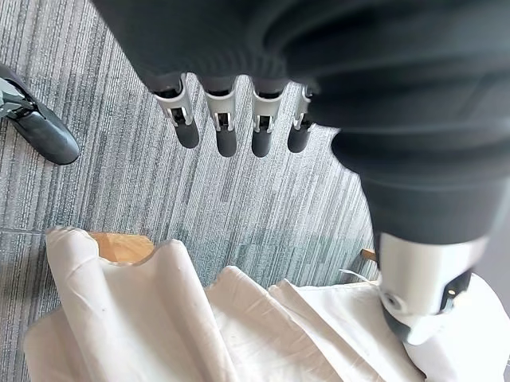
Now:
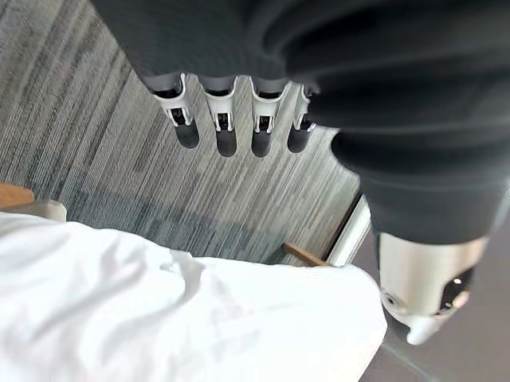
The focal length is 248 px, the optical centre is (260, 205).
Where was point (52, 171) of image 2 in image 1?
[159, 215]
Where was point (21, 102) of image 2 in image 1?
[131, 159]
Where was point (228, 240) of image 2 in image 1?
[307, 255]
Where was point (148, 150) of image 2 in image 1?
[230, 179]
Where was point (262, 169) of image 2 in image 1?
[332, 175]
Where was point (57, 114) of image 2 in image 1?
[159, 164]
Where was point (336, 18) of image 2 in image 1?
on the gripper
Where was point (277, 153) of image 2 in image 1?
hidden
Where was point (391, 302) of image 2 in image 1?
on the gripper
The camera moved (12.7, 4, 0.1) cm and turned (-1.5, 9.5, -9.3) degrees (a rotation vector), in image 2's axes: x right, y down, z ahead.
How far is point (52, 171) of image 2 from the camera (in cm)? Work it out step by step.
Match in image 1: (159, 215)
Lens distortion: small
Corrected for the turn = (159, 215) rotated by (1.5, -9.5, 9.3) degrees = (107, 188)
Disparity in x = 107 - 52 = 55 px
Pixels from centre = 107 - 260 = -153 px
Depth = (focal length * move right - pixels from centre * move ahead) / disparity = (248 * 12.7 - (-153) * 0.1) / 55 = (3149.6 - (-15.3)) / 55 = 3164.9 / 55 = 57.5 cm
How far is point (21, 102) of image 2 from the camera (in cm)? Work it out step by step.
Match in image 1: (131, 159)
Lens distortion: small
Corrected for the turn = (131, 159) rotated by (1.5, -9.5, 9.3) degrees = (84, 121)
Disparity in x = 84 - 21 = 63 px
Pixels from centre = 84 - 260 = -176 px
Depth = (focal length * move right - pixels from centre * move ahead) / disparity = (248 * 12.7 - (-176) * 0.1) / 63 = (3149.6 - (-17.6)) / 63 = 3167.2 / 63 = 50.3 cm
